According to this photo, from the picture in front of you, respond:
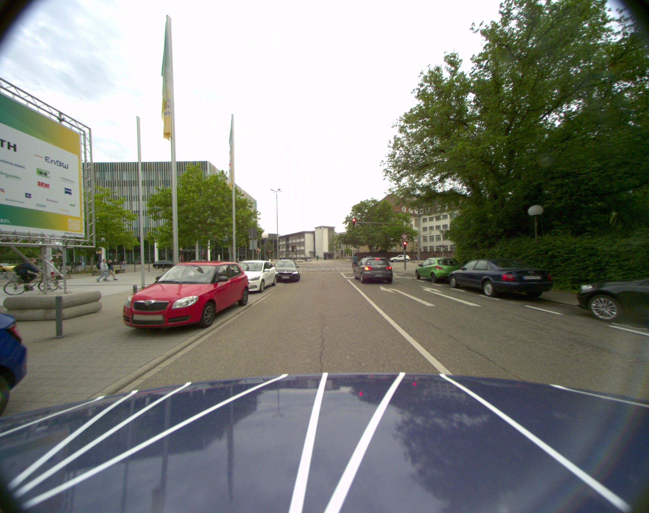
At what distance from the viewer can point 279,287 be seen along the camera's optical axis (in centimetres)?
1316

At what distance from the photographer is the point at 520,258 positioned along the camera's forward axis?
1137cm

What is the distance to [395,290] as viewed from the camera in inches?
434

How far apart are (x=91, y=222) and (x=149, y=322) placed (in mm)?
5021

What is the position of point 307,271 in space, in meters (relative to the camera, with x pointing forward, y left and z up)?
(26.80, 2.13, -1.48)

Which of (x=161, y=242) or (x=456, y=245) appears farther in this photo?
(x=161, y=242)

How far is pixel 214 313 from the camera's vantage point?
5546 mm

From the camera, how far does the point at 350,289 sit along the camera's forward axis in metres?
11.6

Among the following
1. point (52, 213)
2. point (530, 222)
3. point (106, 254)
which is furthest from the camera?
point (106, 254)

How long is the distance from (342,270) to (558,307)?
19.9m

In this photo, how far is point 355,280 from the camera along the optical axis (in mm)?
15608

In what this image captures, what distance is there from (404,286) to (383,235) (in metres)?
41.4

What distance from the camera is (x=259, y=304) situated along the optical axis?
343 inches

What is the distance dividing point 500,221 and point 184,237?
2626 cm

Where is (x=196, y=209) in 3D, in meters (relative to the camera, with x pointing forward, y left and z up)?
(22.47, 12.74, 4.85)

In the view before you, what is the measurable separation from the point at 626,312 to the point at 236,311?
31.9 ft

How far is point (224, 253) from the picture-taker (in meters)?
75.1

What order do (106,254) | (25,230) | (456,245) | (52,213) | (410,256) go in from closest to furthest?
(25,230), (52,213), (456,245), (410,256), (106,254)

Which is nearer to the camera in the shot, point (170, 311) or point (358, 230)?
point (170, 311)

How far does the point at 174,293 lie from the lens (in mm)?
4997

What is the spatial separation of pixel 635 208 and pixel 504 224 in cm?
694

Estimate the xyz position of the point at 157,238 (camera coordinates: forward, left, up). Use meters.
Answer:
(22.02, 16.24, 2.03)

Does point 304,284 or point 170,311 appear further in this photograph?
point 304,284
